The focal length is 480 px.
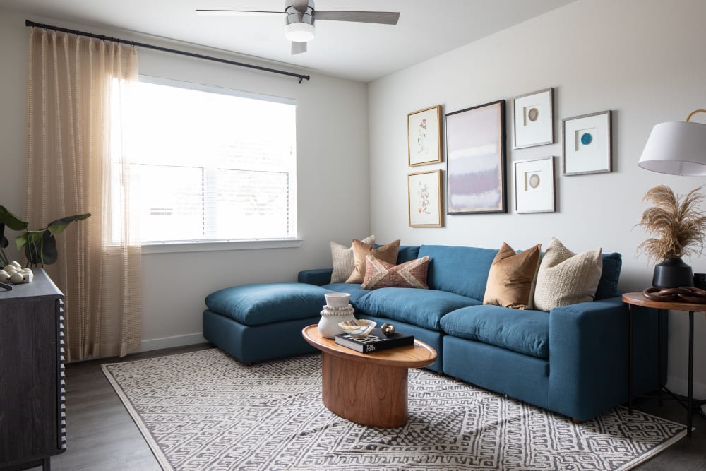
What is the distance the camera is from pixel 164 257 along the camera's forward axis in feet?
13.7

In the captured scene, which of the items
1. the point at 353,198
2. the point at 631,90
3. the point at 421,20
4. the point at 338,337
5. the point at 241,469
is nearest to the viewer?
the point at 241,469

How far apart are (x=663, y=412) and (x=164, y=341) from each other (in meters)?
3.66

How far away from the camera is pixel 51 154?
11.9 ft

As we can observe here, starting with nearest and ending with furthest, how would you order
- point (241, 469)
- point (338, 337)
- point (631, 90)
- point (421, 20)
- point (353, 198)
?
point (241, 469), point (338, 337), point (631, 90), point (421, 20), point (353, 198)

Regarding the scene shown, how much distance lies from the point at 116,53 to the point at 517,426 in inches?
155

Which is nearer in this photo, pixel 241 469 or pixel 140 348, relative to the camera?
pixel 241 469

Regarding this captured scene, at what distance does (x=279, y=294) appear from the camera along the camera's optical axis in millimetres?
3822

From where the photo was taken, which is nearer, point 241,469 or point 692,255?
point 241,469

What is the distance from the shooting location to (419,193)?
4844 mm

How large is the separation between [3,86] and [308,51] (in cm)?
240

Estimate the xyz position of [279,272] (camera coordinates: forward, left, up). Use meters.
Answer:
(4.85, 0.73, -0.37)

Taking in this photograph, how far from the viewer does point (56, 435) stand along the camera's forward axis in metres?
2.02

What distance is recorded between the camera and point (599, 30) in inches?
131

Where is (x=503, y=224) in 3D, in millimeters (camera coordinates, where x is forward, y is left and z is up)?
(4066, -1259, 95)

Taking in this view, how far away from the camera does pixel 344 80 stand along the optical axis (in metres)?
5.32

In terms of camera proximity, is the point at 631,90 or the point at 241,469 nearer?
the point at 241,469

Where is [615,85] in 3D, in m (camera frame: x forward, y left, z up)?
(3.25, -1.76, 1.00)

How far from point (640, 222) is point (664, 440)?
1.31 m

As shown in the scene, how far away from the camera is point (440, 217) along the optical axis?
4.64 metres

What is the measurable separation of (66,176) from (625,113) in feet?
13.2

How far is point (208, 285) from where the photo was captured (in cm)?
442

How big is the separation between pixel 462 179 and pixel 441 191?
0.28 metres
